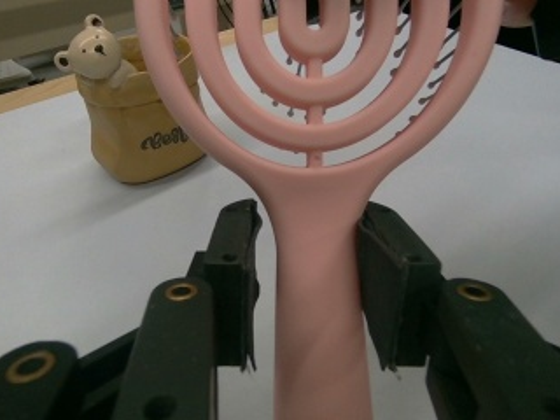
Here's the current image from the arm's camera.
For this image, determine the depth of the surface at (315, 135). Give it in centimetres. 7.7 centimetres
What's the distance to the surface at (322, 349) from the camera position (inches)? 3.2 inches
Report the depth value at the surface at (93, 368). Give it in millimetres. 62 millimetres
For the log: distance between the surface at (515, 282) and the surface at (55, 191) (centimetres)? 29.4 centimetres
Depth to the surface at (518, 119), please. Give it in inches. 12.5 inches
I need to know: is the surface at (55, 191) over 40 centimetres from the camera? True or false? False
